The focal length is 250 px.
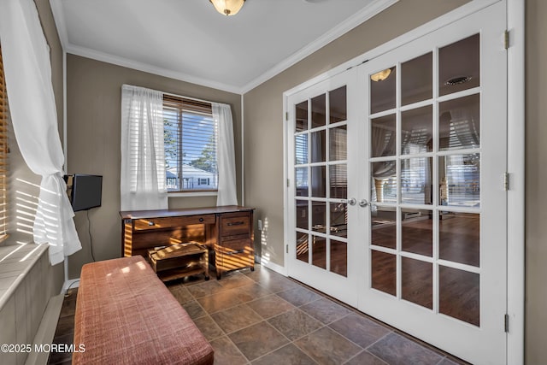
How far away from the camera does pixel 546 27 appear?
1.28m

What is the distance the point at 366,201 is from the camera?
211cm

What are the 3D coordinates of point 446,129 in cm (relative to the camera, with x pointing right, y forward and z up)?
(113, 166, 35)

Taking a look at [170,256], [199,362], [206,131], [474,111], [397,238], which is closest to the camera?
[199,362]

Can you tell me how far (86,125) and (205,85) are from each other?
1.51 m

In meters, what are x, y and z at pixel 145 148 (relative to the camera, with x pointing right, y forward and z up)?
(-1.49, 2.96, 0.40)

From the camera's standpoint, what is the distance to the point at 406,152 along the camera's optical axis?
1879mm

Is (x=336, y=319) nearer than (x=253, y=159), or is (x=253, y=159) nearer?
(x=336, y=319)

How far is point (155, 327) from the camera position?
108 centimetres

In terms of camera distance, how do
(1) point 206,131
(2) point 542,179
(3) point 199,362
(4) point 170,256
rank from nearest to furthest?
(3) point 199,362 → (2) point 542,179 → (4) point 170,256 → (1) point 206,131

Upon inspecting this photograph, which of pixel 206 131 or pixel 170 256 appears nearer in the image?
pixel 170 256

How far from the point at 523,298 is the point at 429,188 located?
75 centimetres

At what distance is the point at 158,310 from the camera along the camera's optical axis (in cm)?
122

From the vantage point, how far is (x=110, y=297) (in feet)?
4.41

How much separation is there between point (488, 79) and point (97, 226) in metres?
3.57

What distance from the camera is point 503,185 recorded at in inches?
55.6

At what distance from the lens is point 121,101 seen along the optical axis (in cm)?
288

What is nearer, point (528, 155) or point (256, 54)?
point (528, 155)

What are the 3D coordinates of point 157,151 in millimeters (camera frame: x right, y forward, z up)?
(-1392, 3051, 370)

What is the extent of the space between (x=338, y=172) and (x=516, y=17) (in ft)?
4.82

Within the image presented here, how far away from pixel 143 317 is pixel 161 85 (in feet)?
9.38

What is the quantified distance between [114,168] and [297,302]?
95.9 inches

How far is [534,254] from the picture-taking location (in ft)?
4.34
